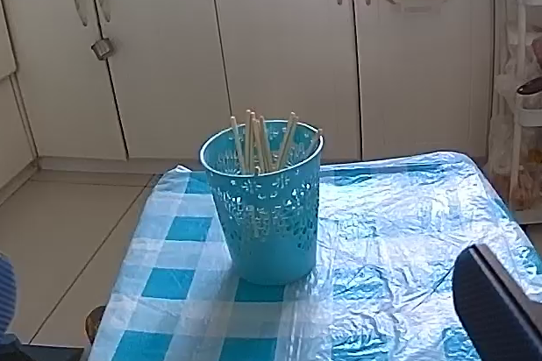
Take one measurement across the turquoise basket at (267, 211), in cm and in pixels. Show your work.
Real span ≈ 10.8 cm
Edges: (215, 204), (317, 204)
Span in pixels = 317 - 215 = 102 px
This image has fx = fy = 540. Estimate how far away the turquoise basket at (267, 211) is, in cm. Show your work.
Depth = focal length · real span / span in pixels = 540 · 10.8 / 102 = 57.2 cm
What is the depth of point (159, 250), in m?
0.67
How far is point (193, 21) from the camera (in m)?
1.46
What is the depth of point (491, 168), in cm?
122.8
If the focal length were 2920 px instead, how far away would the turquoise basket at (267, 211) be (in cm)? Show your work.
Depth = focal length · real span / span in pixels = 2920 · 10.8 / 102 = 309.2 cm
